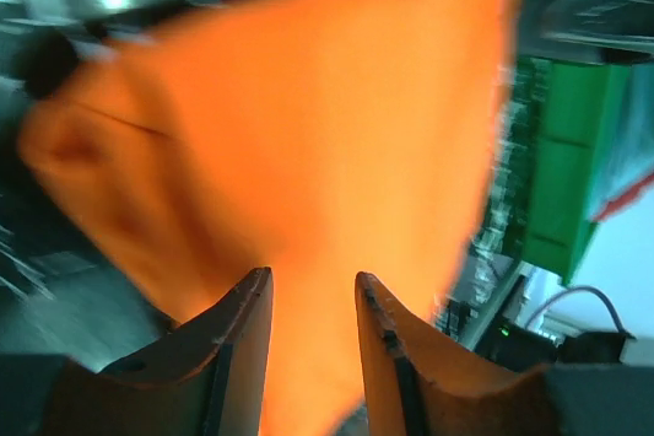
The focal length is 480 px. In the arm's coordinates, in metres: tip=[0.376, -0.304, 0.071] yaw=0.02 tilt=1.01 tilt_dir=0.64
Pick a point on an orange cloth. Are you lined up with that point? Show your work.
Orange cloth: at (302, 129)
Where the gripper would land if lowered straight down: (262, 262)
Gap right in the picture ≈ 0.018 m
Gap up in the picture ≈ 0.043 m
Picture right, in the arm's axes = (cos(yaw), sin(yaw)) = (cos(0.02), sin(0.02)) = (1.000, 0.020)
Picture up, in the arm's axes = (-sin(yaw), cos(yaw)) = (-0.020, 1.000)
Move = gap right · picture right + gap up · picture up = 0.018 · (1.000, 0.020) + 0.043 · (-0.020, 1.000) = (0.017, 0.043) m
Target = tip + move = (0.376, -0.304) + (0.017, 0.043) = (0.393, -0.261) m
Distance to move = √(0.017² + 0.043²) = 0.046 m
Lined up (within 0.02 m)? 0.046 ≥ 0.02, so no
